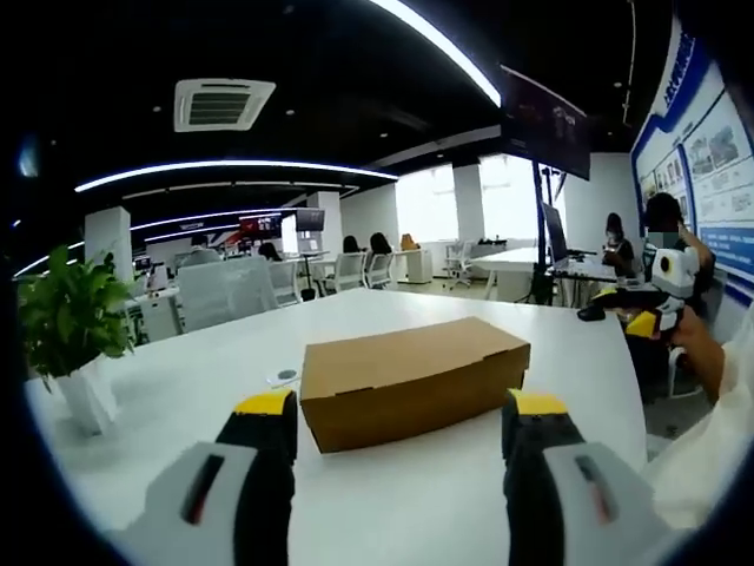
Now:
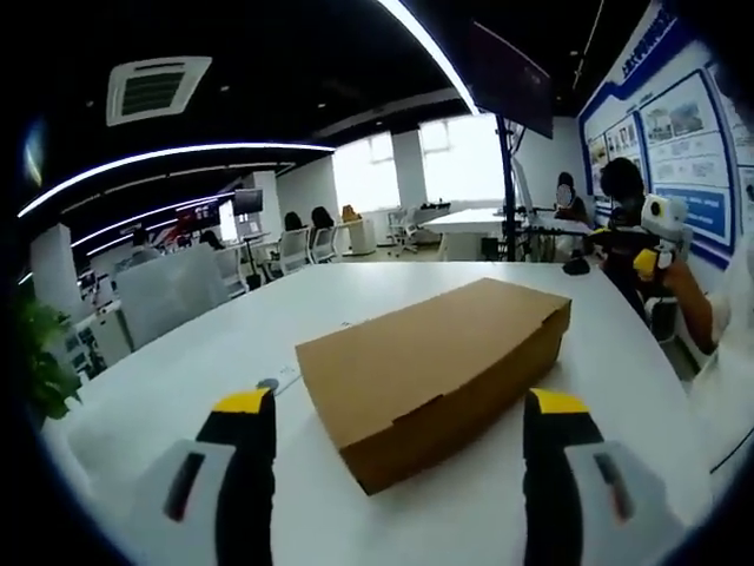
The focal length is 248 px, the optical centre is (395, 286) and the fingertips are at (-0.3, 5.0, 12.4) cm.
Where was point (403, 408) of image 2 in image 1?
[350, 389]
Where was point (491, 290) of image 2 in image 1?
[470, 327]
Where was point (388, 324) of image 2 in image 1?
[381, 340]
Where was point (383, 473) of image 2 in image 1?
[335, 436]
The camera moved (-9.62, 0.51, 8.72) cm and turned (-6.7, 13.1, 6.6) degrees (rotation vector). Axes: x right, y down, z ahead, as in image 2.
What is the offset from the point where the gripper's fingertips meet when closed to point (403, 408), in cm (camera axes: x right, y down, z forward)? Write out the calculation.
In image 1: (350, 389)
Lens distortion: small
Corrected for the turn = (350, 389) rotated by (6.7, -13.1, -6.6) degrees = (302, 370)
Parallax in x = 302 - 403 = -101 px
Pixels from centre = 302 - 395 = -93 px
Depth = (focal length * move right - pixels from centre * move ahead) / parallax = (248 * (-9.62) - (-93) * 8.72) / (-101) = (-2385.76 - (-810.96)) / (-101) = -1574.8 / (-101) = 15.6 cm
Right of the camera: about 0.6 cm
Down from the camera: about 8.4 cm
From the fingertips = (right, down, depth) - fingertips = (0.6, 8.4, 15.6) - (-0.3, 5.0, 12.4) = (0.9, 3.4, 3.2) cm
Between the fingers? no
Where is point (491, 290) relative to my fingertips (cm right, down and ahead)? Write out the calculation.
In image 1: (470, 327)
Lens distortion: small
Corrected for the turn = (470, 327) rotated by (6.7, -13.1, -6.6) degrees = (413, 291)
Parallax in x = 413 - 491 = -78 px
Pixels from centre = 413 - 395 = 18 px
Depth = (focal length * move right - pixels from centre * move ahead) / parallax = (248 * (-9.62) - 18 * 8.72) / (-78) = (-2385.76 - 156.96) / (-78) = -2542.72 / (-78) = 32.6 cm
Right of the camera: about 13.4 cm
Down from the camera: about 0.6 cm
From the fingertips = (right, down, depth) - fingertips = (13.4, 0.6, 32.6) - (-0.3, 5.0, 12.4) = (13.7, -4.4, 20.2) cm
Between the fingers? no
